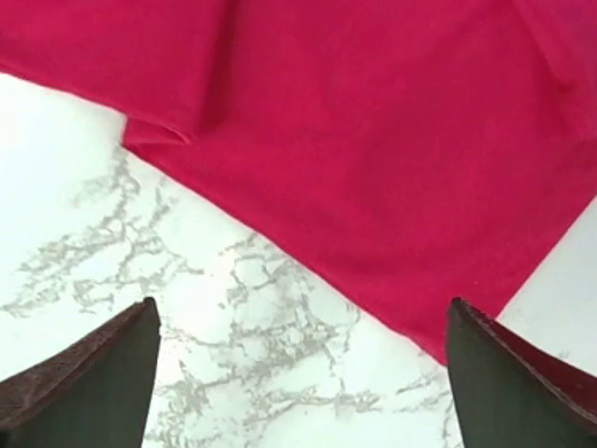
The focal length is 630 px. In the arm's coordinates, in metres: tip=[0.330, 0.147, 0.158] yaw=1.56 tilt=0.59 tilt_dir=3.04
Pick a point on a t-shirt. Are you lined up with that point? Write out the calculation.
T-shirt: at (398, 50)
Where the gripper would land: (282, 187)
Error right in the picture ≈ 0.051 m
Error up in the picture ≈ 0.061 m
Picture right, in the arm's axes = (cos(yaw), sin(yaw)) = (cos(1.56), sin(1.56)) = (0.011, 1.000)
Picture up, in the arm's axes = (-sin(yaw), cos(yaw)) = (-1.000, 0.011)
Move = error right × picture right + error up × picture up = 0.051 × (0.011, 1.000) + 0.061 × (-1.000, 0.011) = (-0.060, 0.052) m
Goal = tip + move = (0.330, 0.147) + (-0.060, 0.052) = (0.270, 0.199) m
Distance to move = √((-0.060)² + 0.052²) = 0.079 m
Lined up (within 0.02 m)? 0.079 ≥ 0.02, so no
